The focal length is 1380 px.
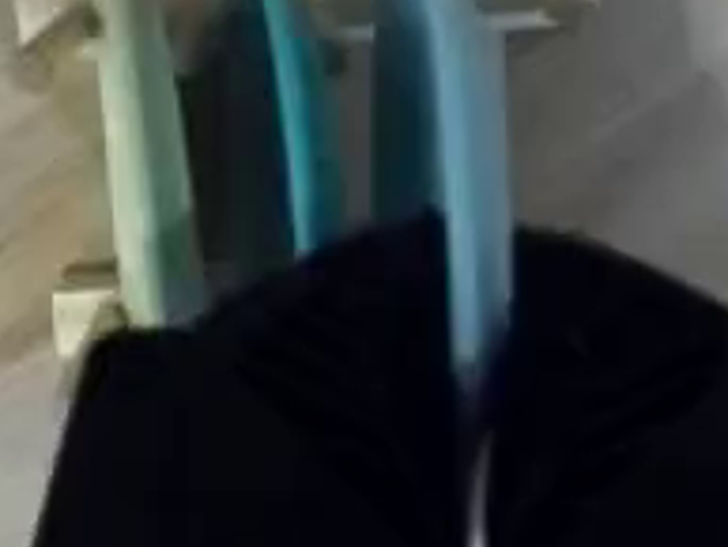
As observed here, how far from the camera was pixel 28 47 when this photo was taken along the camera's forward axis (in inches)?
11.89

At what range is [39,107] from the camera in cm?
31.5

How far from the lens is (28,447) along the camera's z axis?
1.118ft

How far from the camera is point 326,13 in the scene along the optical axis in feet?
0.976
